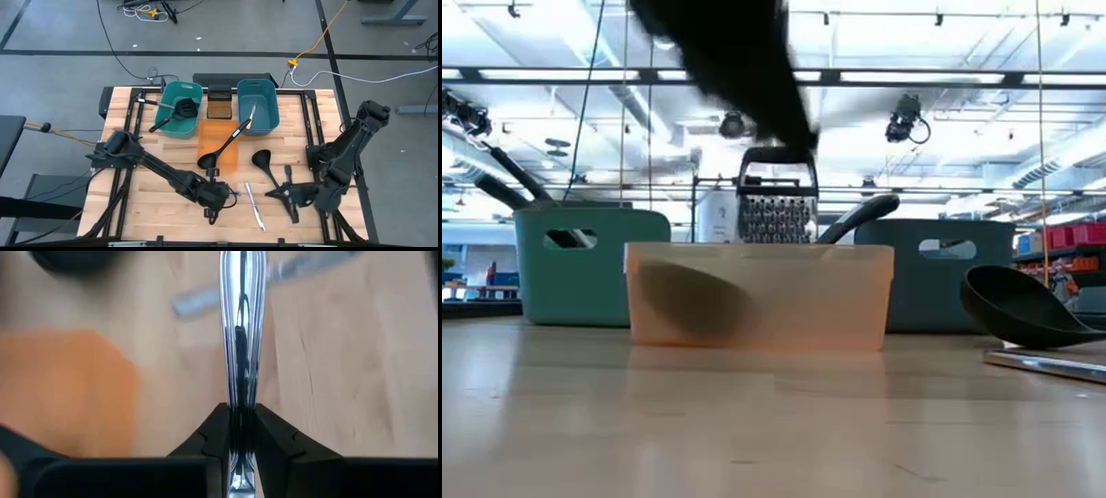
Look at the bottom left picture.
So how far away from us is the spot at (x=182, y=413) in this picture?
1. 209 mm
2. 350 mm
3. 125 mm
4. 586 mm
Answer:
1.
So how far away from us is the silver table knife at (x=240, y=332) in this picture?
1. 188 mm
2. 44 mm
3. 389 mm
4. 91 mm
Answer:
4.
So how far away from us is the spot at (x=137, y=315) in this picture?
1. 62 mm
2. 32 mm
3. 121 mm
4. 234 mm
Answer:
4.
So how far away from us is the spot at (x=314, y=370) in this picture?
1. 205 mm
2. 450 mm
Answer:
1.
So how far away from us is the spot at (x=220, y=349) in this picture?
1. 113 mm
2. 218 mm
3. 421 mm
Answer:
2.
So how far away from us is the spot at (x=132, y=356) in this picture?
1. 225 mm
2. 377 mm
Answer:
1.
